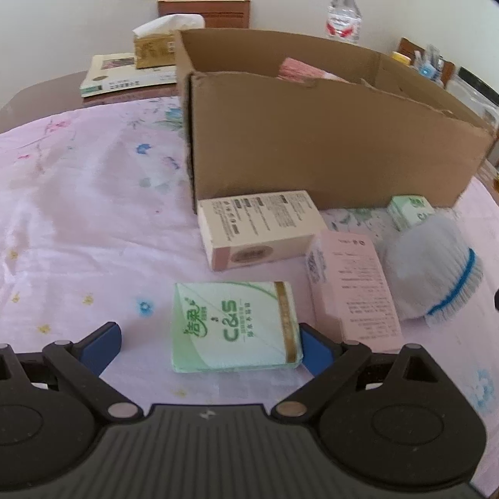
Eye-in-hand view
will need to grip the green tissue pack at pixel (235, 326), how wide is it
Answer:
My estimate is 62 millimeters.
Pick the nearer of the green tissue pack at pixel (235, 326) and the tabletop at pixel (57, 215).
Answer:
The green tissue pack is closer to the camera.
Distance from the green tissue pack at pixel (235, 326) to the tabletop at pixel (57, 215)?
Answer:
Roughly 166 millimeters.
